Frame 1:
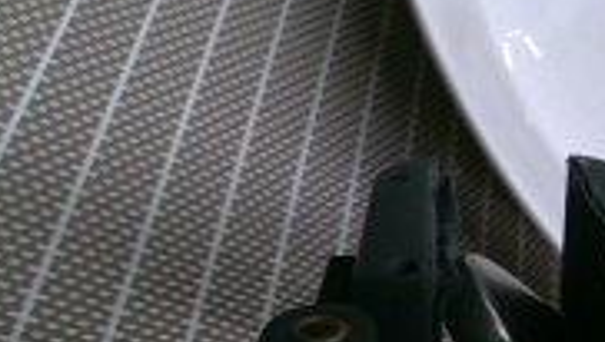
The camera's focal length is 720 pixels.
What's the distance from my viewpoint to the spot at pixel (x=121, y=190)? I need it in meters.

approximately 0.133 m

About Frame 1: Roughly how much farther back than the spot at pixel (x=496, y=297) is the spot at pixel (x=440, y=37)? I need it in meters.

approximately 0.047 m

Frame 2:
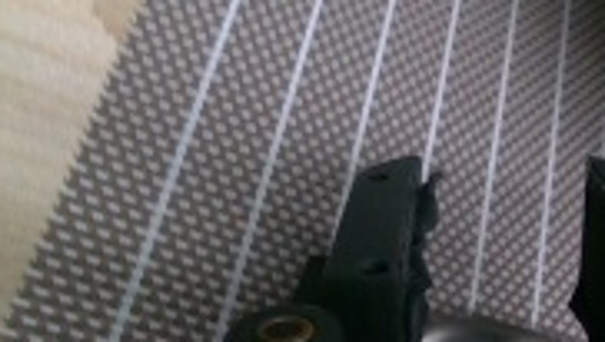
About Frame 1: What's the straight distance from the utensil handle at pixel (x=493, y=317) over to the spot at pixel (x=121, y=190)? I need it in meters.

approximately 0.072 m

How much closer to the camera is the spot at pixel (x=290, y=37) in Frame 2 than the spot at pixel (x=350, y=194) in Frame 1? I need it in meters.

0.036 m

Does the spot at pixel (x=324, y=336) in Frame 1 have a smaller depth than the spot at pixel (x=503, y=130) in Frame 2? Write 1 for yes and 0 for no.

1

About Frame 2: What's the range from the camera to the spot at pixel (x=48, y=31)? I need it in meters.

approximately 0.108 m

